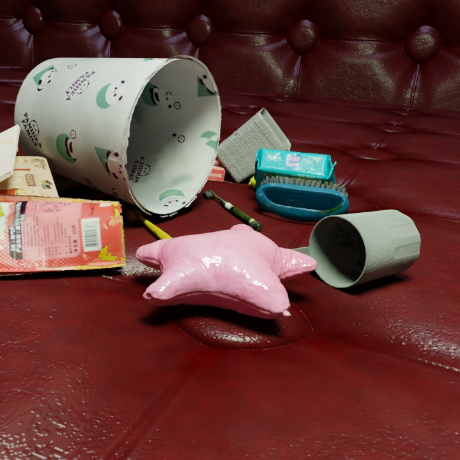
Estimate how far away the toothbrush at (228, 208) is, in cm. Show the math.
Opposite edges: (203, 191), (262, 228)
True span across the view ≈ 10.9 cm
Span in pixels = √((262 − 203)² + (228 − 191)²) = 70 px
Focal length ≈ 590 px
Distance = focal length × true span ÷ span in pixels = 590 × 10.9 ÷ 70 = 91.9 cm
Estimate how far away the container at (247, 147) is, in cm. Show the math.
Opposite edges: (224, 167), (279, 126)
True span across the view ≈ 12.9 cm
Span in pixels = √((279 − 224)² + (167 − 126)²) = 69 px
Distance = focal length × true span ÷ span in pixels = 590 × 12.9 ÷ 69 = 110.3 cm
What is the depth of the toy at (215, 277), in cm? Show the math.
Opposite edges: (138, 248), (315, 269)
True span across the view ≈ 18.4 cm
Span in pixels = √((315 − 138)² + (269 − 248)²) = 178 px
Distance = focal length × true span ÷ span in pixels = 590 × 18.4 ÷ 178 = 61.0 cm
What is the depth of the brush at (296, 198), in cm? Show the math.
Opposite edges: (255, 194), (349, 205)
True span across the view ≈ 14.7 cm
Span in pixels = √((349 − 255)² + (205 − 194)²) = 95 px
Distance = focal length × true span ÷ span in pixels = 590 × 14.7 ÷ 95 = 91.3 cm
